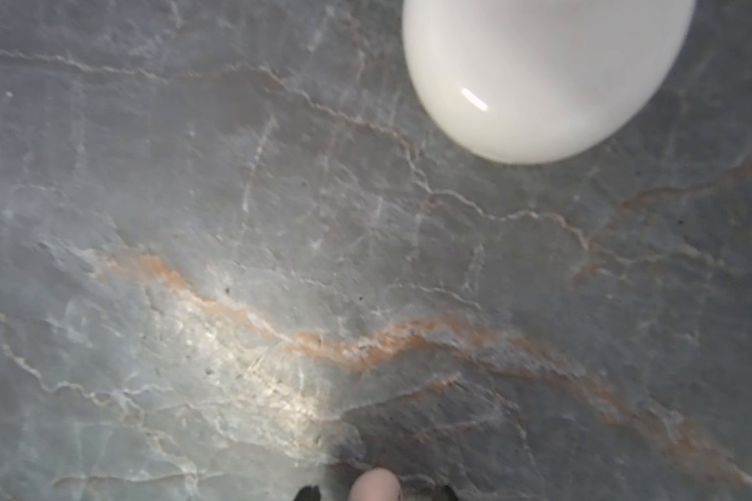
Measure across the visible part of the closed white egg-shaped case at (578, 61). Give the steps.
True span ≈ 4.6 cm
Edges: (405, 61), (674, 61)
Apparent span = 674 - 405 = 269 px
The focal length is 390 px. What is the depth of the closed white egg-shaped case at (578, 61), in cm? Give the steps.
Depth = focal length × true span / apparent span = 390 × 4.6 / 269 = 6.7 cm
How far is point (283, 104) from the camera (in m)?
0.090
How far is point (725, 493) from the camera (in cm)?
9.2
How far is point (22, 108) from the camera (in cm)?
9.8
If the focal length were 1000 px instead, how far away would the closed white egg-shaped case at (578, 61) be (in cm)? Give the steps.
Depth = focal length × true span / apparent span = 1000 × 4.6 / 269 = 17.1 cm
